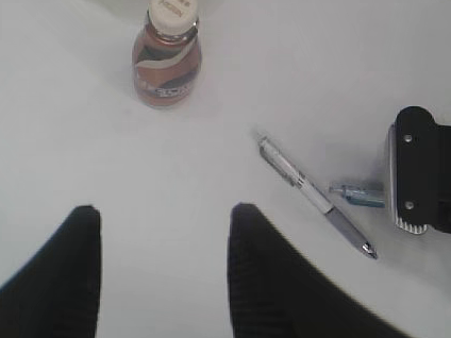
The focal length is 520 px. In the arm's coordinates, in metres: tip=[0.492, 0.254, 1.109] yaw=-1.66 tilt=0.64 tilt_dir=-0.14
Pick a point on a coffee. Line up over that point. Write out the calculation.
Coffee: at (166, 58)
Spot straight below the gripper: (144, 248)
Offset right in the image: about 0.012 m
Offset up in the image: about 0.134 m
Image right, in the arm's axes = (cos(yaw), sin(yaw)) = (cos(-1.66), sin(-1.66)) = (-0.089, -0.996)
Image up, in the arm's axes = (-sin(yaw), cos(yaw)) = (0.996, -0.089)
Move = offset right * image right + offset up * image up = 0.012 * (-0.089, -0.996) + 0.134 * (0.996, -0.089) = (0.132, -0.024) m
New position = tip + move = (0.492, 0.254) + (0.132, -0.024) = (0.624, 0.230) m
Length of the move = sqrt(0.132^2 + (-0.024)^2) = 0.134 m
Lined up already (within 0.02 m)? 0.134 >= 0.02, so no
